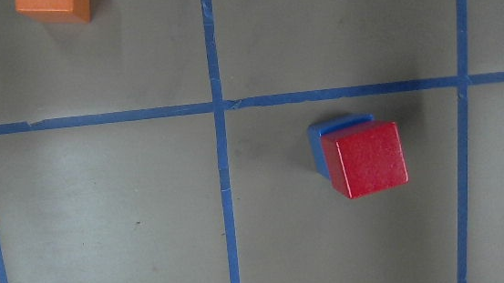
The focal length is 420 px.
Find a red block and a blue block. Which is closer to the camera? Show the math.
Red block: at (363, 153), depth: about 32.9 cm
Blue block: at (318, 129), depth: about 37.5 cm
Comparison: 32.9 < 37.5
Closer to the camera: red block
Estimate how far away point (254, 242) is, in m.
0.440
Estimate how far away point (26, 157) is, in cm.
42.7
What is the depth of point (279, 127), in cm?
41.8
